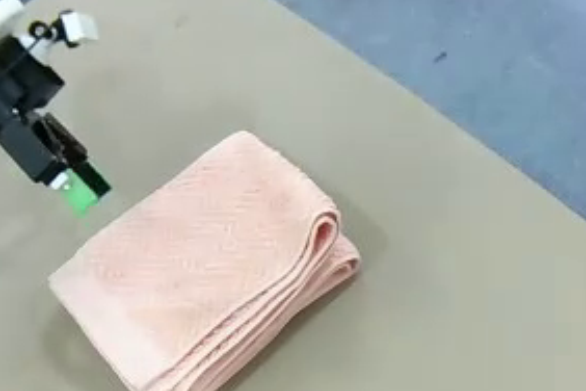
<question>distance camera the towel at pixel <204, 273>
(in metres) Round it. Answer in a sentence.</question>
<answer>The towel at pixel <204, 273> sits 0.67 m from the camera.</answer>
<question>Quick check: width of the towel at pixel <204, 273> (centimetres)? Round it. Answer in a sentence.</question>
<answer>The width of the towel at pixel <204, 273> is 24 cm.</answer>
